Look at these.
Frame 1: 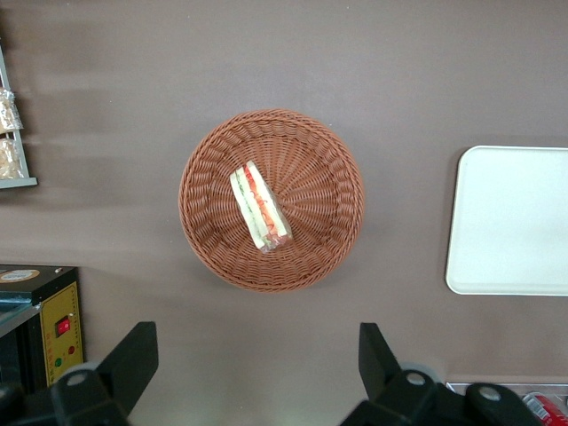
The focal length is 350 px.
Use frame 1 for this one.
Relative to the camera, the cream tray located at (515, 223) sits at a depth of 0.607m.
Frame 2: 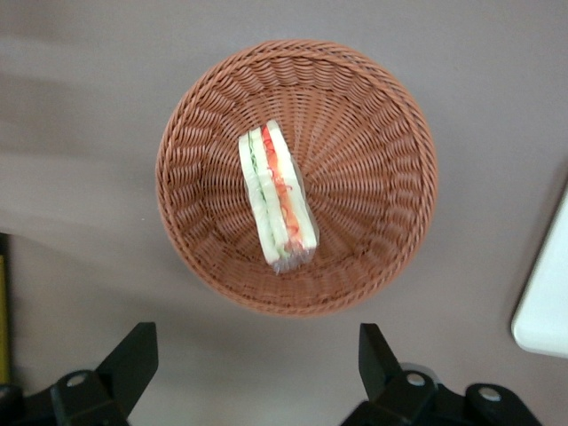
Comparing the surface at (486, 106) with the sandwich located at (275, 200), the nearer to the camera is the sandwich located at (275, 200).
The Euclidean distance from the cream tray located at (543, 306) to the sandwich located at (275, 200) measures 0.391m.
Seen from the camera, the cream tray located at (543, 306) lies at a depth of 0.445m.
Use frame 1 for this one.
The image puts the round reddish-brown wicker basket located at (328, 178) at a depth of 0.580m.
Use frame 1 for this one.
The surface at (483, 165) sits 0.588m from the camera.
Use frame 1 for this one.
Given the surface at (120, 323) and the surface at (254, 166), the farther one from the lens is the surface at (120, 323).
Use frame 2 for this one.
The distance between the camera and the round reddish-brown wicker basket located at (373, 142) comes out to 0.384m.
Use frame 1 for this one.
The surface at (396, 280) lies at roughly 0.626m from the camera.
